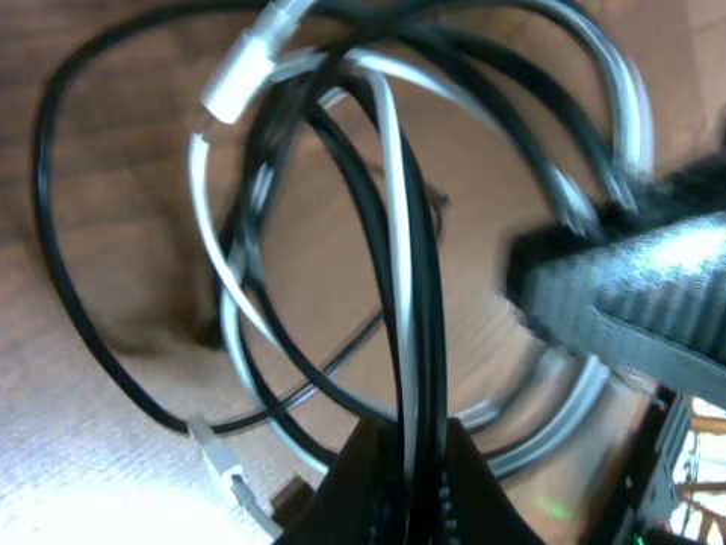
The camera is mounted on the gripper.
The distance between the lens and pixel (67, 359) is 17.6 centimeters.
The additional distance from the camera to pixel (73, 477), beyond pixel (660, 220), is 8.5 centimeters.
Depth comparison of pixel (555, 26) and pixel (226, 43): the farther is pixel (555, 26).
